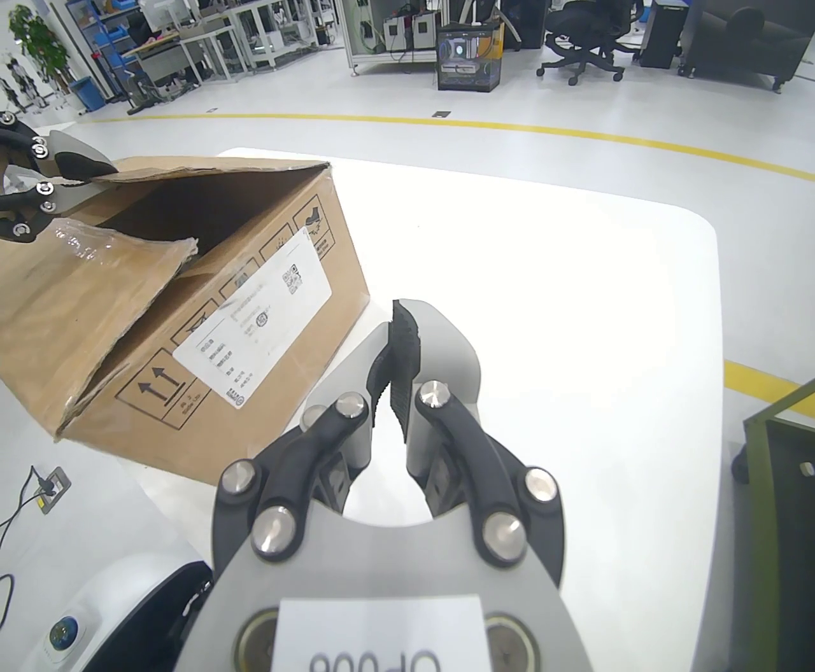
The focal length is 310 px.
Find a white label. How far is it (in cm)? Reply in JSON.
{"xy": [239, 343], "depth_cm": 20.5}
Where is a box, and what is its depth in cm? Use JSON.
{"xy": [170, 336], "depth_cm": 16.2}
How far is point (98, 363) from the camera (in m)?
0.137
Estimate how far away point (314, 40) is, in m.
4.024
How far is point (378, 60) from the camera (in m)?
2.822
